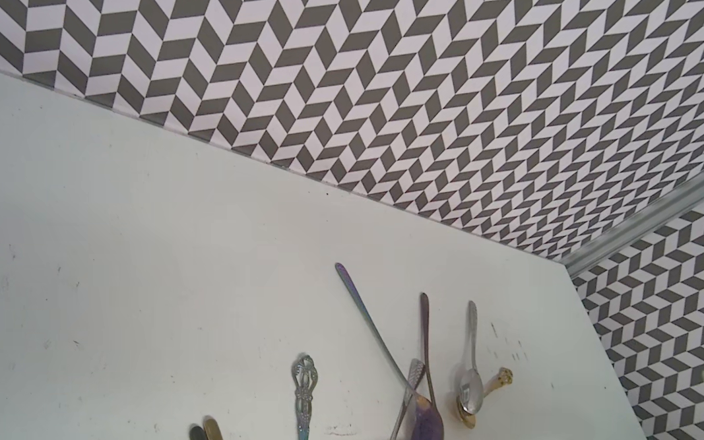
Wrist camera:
From the camera, how far is the spot at x=43, y=58? Give it in mm. Return JSON.

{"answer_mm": 386}

How much is the distance from the spot at x=600, y=233 to the spot at x=96, y=287? Give it in mm. Return JSON.

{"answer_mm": 872}

The spot at x=581, y=260 and the spot at x=443, y=251: which of them is farther from the lens? Return JSON.

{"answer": "spot at x=581, y=260"}

how far away is the spot at x=551, y=239 from the camera in this shot
Give it in mm. Return JSON.

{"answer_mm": 869}

Quick one: the spot at x=96, y=287 or the spot at x=600, y=233, which is farther out from the camera? Return JSON.

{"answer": "spot at x=600, y=233"}

Tell me the distance between the camera and the spot at x=649, y=428. Give it in mm. Return JSON.

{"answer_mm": 806}

what's the real distance the spot at x=581, y=260 to the spot at x=443, y=251
Give it in mm. Return JSON.

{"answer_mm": 398}

